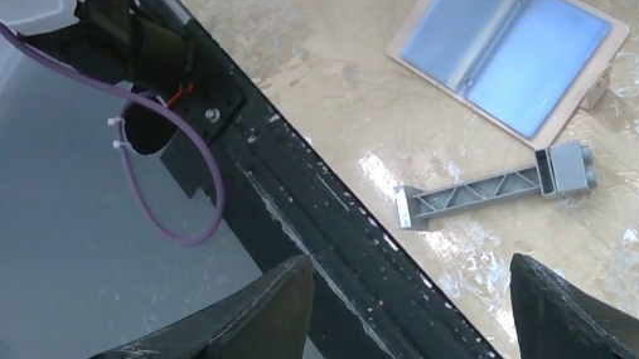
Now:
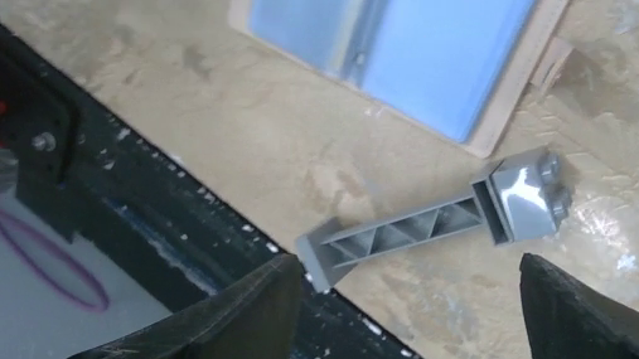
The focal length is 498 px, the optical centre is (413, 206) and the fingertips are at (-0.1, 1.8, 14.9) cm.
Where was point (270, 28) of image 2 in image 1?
[415, 56]
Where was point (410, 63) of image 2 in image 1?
[503, 86]
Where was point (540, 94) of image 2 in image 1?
[584, 115]
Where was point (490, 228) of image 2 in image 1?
[542, 184]
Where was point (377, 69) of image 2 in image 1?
[479, 90]
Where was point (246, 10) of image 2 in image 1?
[399, 47]
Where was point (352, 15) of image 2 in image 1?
[471, 57]
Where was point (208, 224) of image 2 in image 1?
[316, 190]
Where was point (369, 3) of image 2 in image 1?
[484, 50]
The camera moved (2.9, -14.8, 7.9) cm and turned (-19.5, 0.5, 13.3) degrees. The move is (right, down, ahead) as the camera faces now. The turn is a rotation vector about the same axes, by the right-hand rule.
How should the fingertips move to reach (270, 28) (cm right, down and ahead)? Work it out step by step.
Match in image 1: (415, 56)
Lens distortion: small
With the camera's turn undone = (415, 56) rotated by (19.5, -0.5, -13.3) degrees = (347, -152)
Parallax in y = -152 − 28 = -180 px
Pixels from centre = -152 − 206 = -358 px
Depth = (focal length × move down − pixels from centre × move ahead) ÷ parallax = (498 × (-14.8) − (-358) × 7.9) ÷ (-180) = (-7370.4 − (-2828.2)) ÷ (-180) = -4542.2 ÷ (-180) = 25.2 cm
Right of the camera = (x − centre x) × depth ÷ focal length = (270 − 413) × 25.2 ÷ 498 = -7.2 cm
Down from the camera = (y − centre y) × depth ÷ focal length = (28 − 206) × 25.2 ÷ 498 = -9.0 cm
From the fingertips = (right, down, depth) − fingertips = (-7.2, -9.0, 25.2) − (-0.1, 1.8, 14.9) = (-7.1, -10.8, 10.3) cm
Is that point where the fingertips would close? no
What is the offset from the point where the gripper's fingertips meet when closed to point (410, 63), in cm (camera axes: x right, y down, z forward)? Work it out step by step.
Match in image 1: (503, 86)
Lens distortion: small
With the camera's turn undone = (503, 86) rotated by (19.5, -0.5, -13.3) degrees = (456, -138)
Parallax in y = -138 − 63 = -201 px
Pixels from centre = -138 − 206 = -344 px
Depth = (focal length × move down − pixels from centre × move ahead) ÷ parallax = (498 × (-14.8) − (-344) × 7.9) ÷ (-201) = (-7370.4 − (-2717.6)) ÷ (-201) = -4652.8 ÷ (-201) = 23.1 cm
Right of the camera = (x − centre x) × depth ÷ focal length = (410 − 413) × 23.1 ÷ 498 = -0.1 cm
Down from the camera = (y − centre y) × depth ÷ focal length = (63 − 206) × 23.1 ÷ 498 = -6.6 cm
From the fingertips = (right, down, depth) − fingertips = (-0.1, -6.6, 23.1) − (-0.1, 1.8, 14.9) = (0.0, -8.4, 8.2) cm
Is that point where the fingertips would close? no
